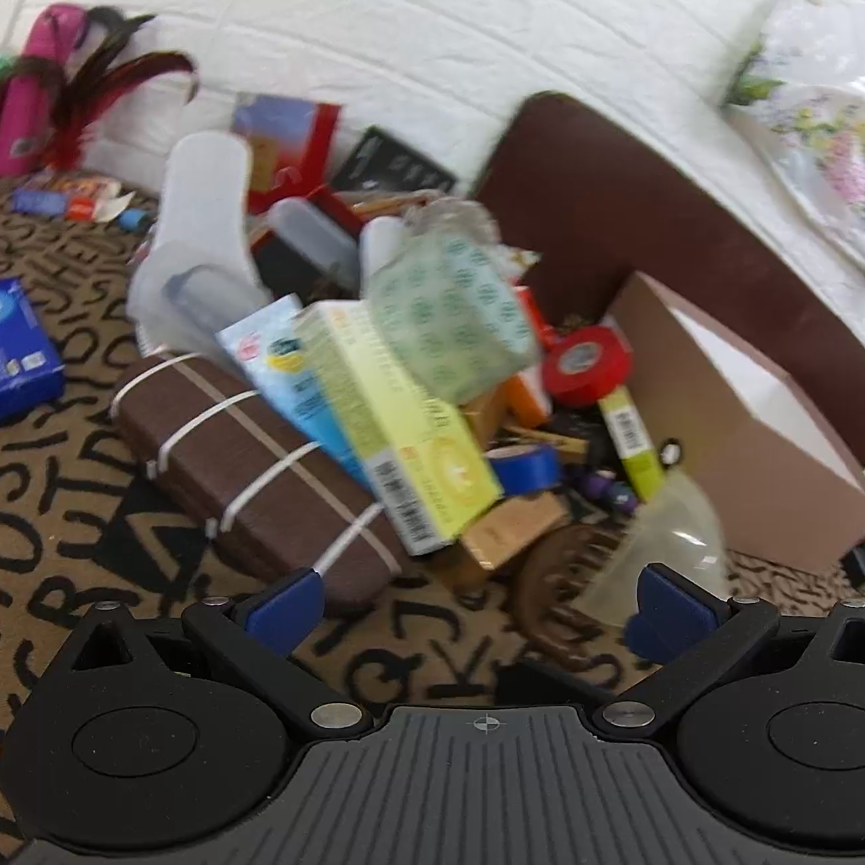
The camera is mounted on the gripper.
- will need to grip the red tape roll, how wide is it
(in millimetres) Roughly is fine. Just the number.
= 70
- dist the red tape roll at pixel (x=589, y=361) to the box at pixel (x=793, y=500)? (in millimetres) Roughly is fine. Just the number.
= 217
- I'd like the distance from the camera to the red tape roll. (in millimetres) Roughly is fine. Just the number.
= 376
